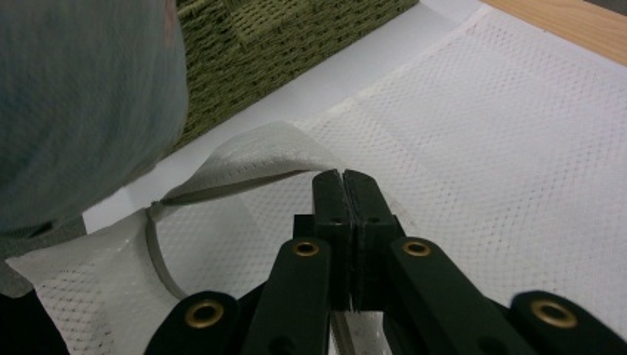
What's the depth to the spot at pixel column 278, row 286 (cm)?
6.0cm
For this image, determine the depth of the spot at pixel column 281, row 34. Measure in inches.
12.5in
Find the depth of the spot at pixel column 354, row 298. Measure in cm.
8.4cm
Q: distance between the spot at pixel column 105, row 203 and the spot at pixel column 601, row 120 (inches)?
18.2in
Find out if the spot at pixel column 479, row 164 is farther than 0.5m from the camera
no
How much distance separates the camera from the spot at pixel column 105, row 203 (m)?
0.324m
